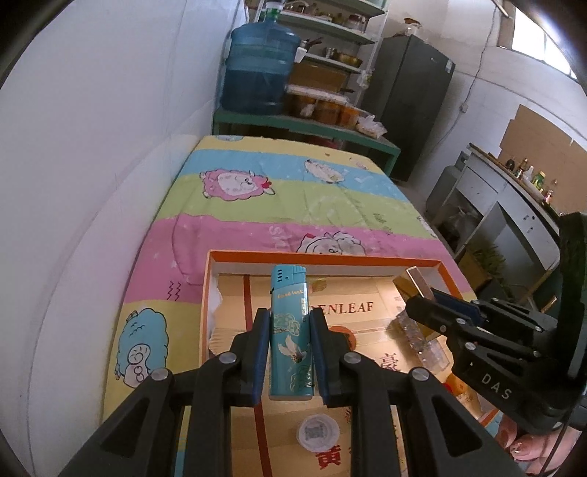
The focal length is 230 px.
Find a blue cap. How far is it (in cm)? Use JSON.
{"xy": [284, 275], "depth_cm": 13.7}
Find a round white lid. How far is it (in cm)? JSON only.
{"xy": [318, 431], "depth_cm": 13.0}
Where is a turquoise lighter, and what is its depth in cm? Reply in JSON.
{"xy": [292, 373], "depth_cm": 9.8}
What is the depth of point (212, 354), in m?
0.154
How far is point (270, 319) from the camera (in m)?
0.119
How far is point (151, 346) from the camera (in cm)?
15.0
